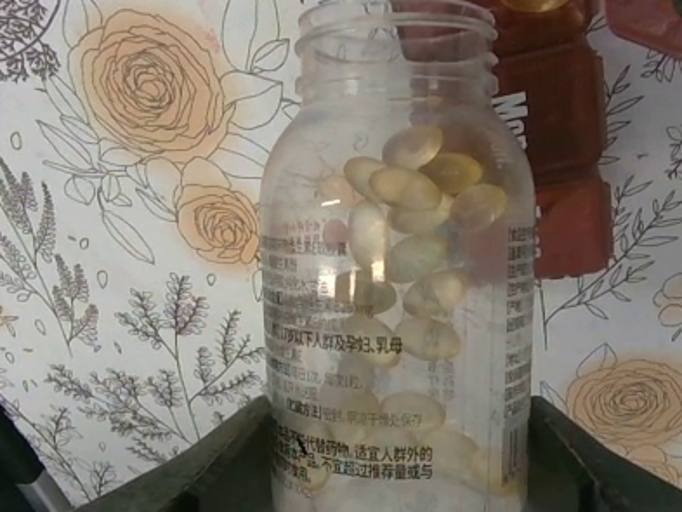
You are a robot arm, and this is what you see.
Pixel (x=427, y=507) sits 11 centimeters from the camera.
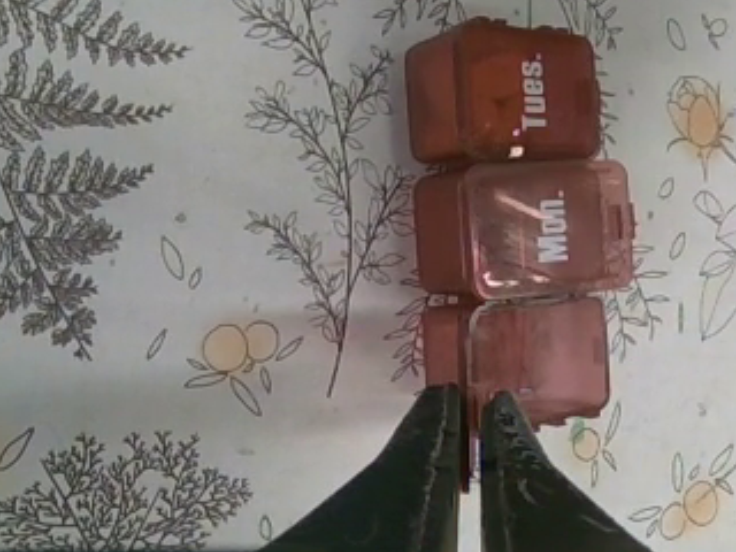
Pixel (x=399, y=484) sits 10 centimeters from the camera.
